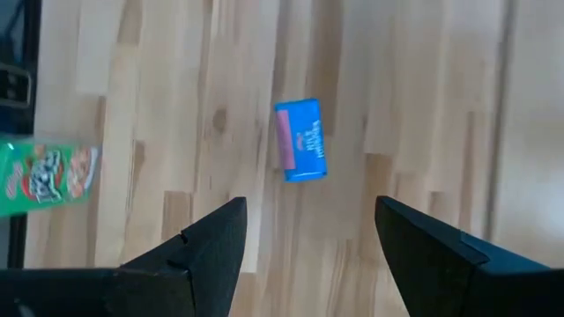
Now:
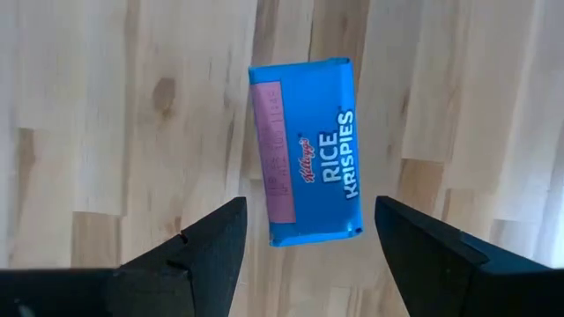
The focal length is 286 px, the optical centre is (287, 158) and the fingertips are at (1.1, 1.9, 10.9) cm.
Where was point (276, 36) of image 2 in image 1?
[285, 86]
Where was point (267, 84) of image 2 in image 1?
[283, 112]
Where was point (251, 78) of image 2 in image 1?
[276, 109]
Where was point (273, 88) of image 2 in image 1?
[285, 113]
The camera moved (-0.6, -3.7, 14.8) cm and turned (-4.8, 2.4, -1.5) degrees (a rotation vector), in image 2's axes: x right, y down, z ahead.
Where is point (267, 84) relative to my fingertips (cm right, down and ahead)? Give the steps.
Match in image 1: (283, 112)
Lens distortion: small
Corrected for the turn = (283, 112) rotated by (4.8, -2.4, 1.5) degrees = (272, 87)
Parallax in x = 272 - 267 = 5 px, too small to triangulate
Depth by eye ≈ 10.7 cm
Right of the camera = (x - centre x) × depth / focal length = (267 - 287) × 10.7 / 286 = -0.7 cm
Down from the camera = (y - centre y) × depth / focal length = (84 - 158) × 10.7 / 286 = -2.8 cm
From the fingertips = (right, down, depth) - fingertips = (-0.7, -2.8, 10.7) - (1.1, 1.9, 10.9) = (-1.8, -4.7, -0.2) cm
If I closed now, would that point be between the fingertips? no
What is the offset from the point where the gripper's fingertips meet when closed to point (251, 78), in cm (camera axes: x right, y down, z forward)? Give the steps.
Match in image 1: (276, 109)
Lens distortion: small, but the parallax is too slight for a reliable depth
Depth by eye ≈ 10.9 cm
Right of the camera = (x - centre x) × depth / focal length = (251 - 287) × 10.9 / 286 = -1.4 cm
Down from the camera = (y - centre y) × depth / focal length = (78 - 158) × 10.9 / 286 = -3.0 cm
From the fingertips = (right, down, depth) - fingertips = (-1.4, -3.0, 10.9) - (1.1, 1.9, 10.9) = (-2.5, -4.9, 0.0) cm
If I closed now, would that point be between the fingertips? no
